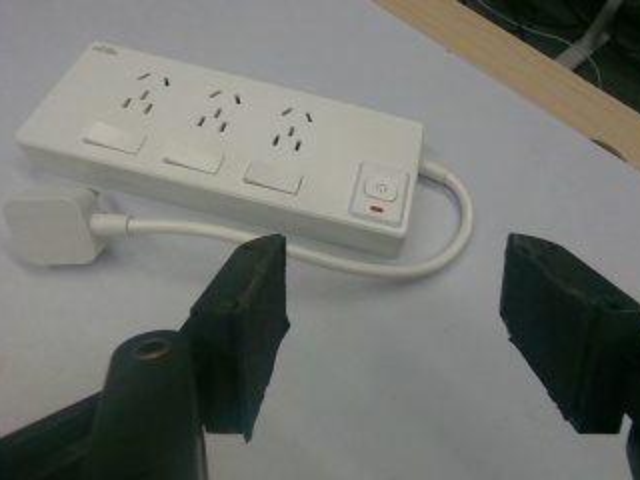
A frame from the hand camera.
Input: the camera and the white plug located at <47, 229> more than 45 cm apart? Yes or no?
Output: No.
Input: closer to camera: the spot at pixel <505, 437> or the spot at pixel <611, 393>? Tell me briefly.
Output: Closer: the spot at pixel <611, 393>
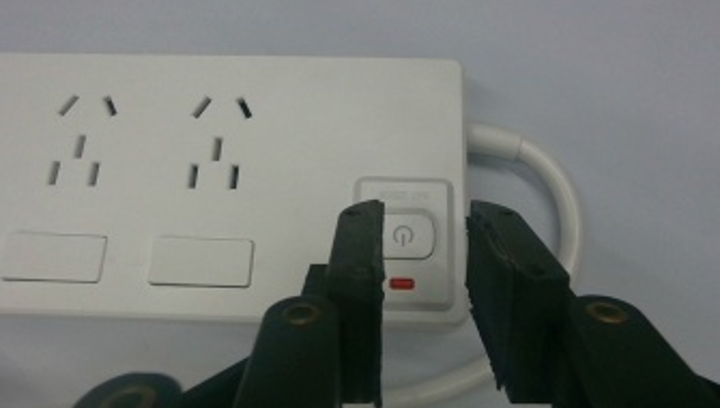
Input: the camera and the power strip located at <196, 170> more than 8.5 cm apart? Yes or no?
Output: Yes.
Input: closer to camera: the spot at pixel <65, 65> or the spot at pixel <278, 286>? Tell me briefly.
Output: Closer: the spot at pixel <278, 286>
